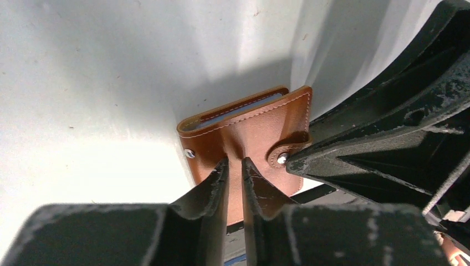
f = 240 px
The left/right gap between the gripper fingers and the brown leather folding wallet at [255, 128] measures 1.3 cm to the right.
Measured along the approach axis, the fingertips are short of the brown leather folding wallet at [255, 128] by 1.4 cm.
